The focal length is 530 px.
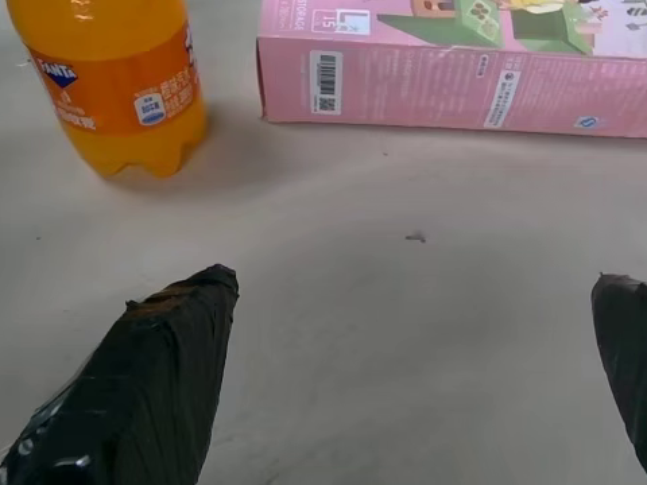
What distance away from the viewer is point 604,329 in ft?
0.308

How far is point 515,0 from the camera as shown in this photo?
0.824 ft

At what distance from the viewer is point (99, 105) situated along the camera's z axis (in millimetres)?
214

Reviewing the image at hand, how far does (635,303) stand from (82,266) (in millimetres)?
199

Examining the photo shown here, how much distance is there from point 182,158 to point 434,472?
0.572 ft

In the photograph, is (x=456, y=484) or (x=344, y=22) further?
(x=344, y=22)

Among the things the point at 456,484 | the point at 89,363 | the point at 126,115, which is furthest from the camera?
the point at 126,115

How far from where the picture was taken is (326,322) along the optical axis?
0.199 meters

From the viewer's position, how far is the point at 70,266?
0.218 meters

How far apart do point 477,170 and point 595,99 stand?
0.067 meters

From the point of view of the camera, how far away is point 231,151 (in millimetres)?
256

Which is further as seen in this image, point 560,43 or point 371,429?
point 560,43

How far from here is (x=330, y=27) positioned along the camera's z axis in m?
0.242

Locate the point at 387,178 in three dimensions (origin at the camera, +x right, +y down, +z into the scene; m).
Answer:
(0.030, -0.030, 0.247)

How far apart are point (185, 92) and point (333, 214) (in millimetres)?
82

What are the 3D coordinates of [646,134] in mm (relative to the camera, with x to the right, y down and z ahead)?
(163, -55, 257)

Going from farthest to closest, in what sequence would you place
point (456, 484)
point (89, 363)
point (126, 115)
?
point (126, 115)
point (456, 484)
point (89, 363)

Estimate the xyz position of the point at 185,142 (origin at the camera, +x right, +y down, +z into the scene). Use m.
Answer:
(-0.063, -0.046, 0.248)

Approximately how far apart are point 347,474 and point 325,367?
37mm

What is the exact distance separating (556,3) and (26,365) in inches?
10.85

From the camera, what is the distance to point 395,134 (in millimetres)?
264

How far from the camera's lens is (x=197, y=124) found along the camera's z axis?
0.250 metres

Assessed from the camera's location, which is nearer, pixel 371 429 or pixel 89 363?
pixel 89 363
